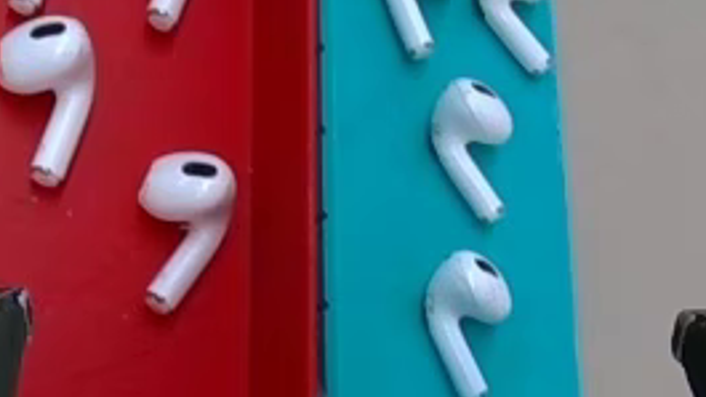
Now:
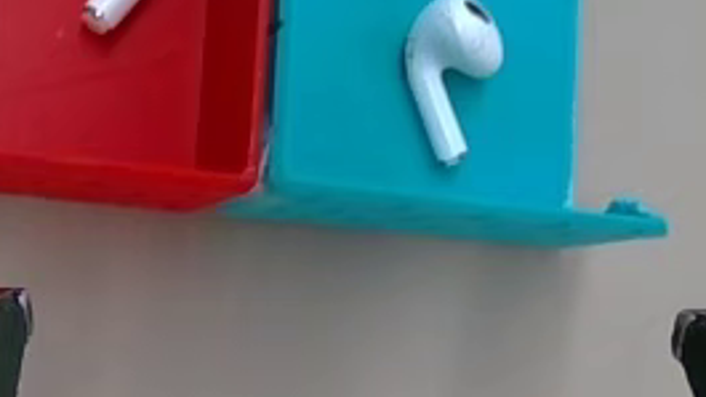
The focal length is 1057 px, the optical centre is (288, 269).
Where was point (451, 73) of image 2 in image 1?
[467, 321]
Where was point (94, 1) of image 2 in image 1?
[154, 286]
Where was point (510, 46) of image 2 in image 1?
[516, 296]
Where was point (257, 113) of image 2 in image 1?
[308, 385]
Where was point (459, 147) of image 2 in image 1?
[480, 387]
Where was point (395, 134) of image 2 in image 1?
[422, 382]
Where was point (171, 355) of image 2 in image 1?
out of view
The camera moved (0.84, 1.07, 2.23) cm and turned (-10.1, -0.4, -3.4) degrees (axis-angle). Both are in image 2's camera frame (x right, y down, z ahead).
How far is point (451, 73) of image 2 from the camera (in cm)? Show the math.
Match in image 1: (467, 321)
Lens distortion: small
Corrected for the turn = (467, 321) rotated by (10.1, 0.4, 3.4) degrees = (478, 145)
Shift in y = 145 - 73 = 72 px
Pixels from centre = 145 - 269 = -124 px
Depth = (focal length * move down - pixels from centre * move ahead) / shift = (1057 * 1.07 - (-124) * 2.23) / 72 = (1130.99 - (-276.52)) / 72 = 1407.51 / 72 = 19.5 cm
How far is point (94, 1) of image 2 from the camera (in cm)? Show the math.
Match in image 1: (154, 286)
Lens distortion: small
Corrected for the turn = (154, 286) rotated by (10.1, 0.4, 3.4) degrees = (165, 90)
Shift in y = 90 - 1 = 89 px
Pixels from centre = 90 - 269 = -179 px
Depth = (focal length * move down - pixels from centre * move ahead) / shift = (1057 * 1.07 - (-179) * 2.23) / 89 = (1130.99 - (-399.17)) / 89 = 1530.16 / 89 = 17.2 cm
